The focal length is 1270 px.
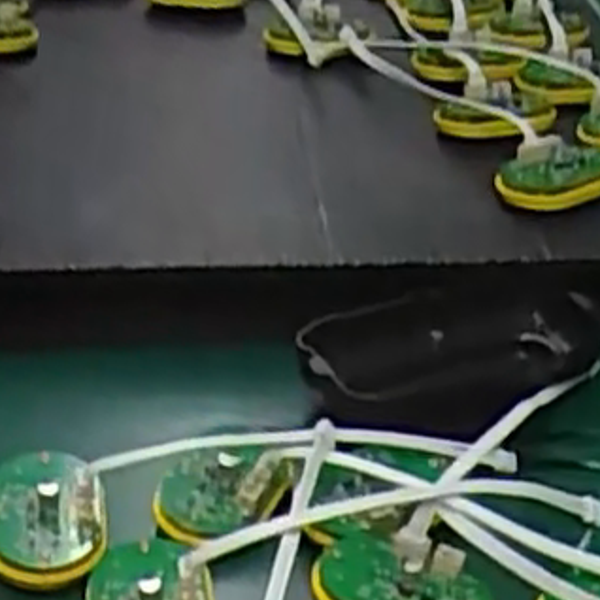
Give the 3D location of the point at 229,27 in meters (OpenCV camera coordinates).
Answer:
(-0.038, -0.147, 0.702)

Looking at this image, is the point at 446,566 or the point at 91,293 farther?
the point at 91,293

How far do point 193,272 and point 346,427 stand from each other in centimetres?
10.7

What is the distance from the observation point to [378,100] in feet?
2.012

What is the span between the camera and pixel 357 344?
17.91 inches

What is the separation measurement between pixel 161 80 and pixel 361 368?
0.272 m

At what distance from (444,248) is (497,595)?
156 millimetres

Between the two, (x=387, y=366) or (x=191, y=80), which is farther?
(x=191, y=80)

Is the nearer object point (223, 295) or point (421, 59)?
point (223, 295)

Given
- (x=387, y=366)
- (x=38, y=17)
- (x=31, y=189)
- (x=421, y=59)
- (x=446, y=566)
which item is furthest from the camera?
(x=38, y=17)

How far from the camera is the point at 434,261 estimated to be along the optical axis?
1.580ft

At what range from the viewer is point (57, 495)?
38.9 cm

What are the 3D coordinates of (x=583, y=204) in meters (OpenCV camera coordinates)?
(0.114, -0.038, 0.510)

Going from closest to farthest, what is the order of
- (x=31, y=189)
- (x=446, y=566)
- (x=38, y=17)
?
(x=446, y=566) < (x=31, y=189) < (x=38, y=17)

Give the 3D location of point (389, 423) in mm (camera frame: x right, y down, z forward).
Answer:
(30, 41, 416)

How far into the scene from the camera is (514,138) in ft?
1.767

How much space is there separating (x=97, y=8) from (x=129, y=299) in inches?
10.34

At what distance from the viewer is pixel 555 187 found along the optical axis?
0.513m

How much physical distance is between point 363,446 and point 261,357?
9.2 centimetres

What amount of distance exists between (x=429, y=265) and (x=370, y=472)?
117 mm

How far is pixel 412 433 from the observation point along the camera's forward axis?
16.35 inches

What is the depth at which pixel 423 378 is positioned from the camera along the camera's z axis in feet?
1.474

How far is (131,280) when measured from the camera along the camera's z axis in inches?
18.69
